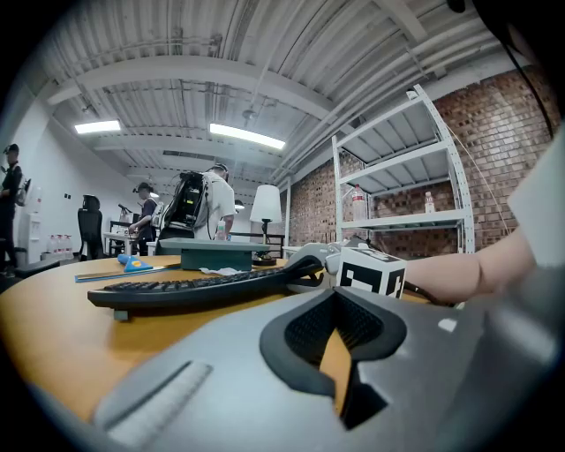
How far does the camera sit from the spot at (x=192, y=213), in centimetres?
89.8 cm

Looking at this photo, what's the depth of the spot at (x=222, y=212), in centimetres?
105.4 cm

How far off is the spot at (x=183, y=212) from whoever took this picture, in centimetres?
87.2 cm

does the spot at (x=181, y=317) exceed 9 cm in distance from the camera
Yes

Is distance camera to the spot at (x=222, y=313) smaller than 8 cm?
No

